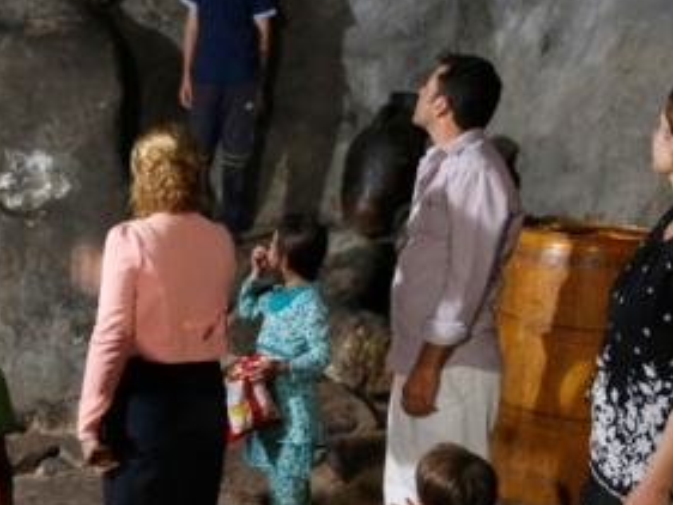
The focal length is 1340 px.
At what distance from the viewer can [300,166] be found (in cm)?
868

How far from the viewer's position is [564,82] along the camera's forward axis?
716 cm

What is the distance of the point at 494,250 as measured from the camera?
3.88 m

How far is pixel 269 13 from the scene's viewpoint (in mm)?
8021

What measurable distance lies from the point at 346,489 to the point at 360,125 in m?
3.44

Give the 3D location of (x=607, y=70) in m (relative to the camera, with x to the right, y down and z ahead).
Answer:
(1.28, -0.87, 6.79)

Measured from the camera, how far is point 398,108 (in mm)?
8244

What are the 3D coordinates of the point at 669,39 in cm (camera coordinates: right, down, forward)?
(146, -95, 634)

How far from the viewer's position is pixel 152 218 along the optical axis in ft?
11.8

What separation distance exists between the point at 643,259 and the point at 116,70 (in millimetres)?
5113

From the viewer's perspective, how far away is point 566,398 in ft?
17.4

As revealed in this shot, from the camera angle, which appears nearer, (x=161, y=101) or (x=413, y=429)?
(x=413, y=429)

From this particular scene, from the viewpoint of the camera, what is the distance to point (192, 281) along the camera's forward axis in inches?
142

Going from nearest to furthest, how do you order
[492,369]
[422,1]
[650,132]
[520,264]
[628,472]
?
[628,472] < [492,369] < [520,264] < [650,132] < [422,1]

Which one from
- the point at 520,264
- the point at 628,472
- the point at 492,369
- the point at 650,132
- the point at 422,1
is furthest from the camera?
the point at 422,1

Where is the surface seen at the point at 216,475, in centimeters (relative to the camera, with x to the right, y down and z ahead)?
(-34, 63, 380)

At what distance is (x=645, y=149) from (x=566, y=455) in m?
1.76

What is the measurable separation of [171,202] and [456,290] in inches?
34.0

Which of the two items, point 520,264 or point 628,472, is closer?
point 628,472

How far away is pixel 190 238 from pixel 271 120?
202 inches

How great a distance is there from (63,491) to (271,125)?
3.24 metres

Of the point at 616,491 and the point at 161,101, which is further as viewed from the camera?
the point at 161,101

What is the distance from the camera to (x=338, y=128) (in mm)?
8654
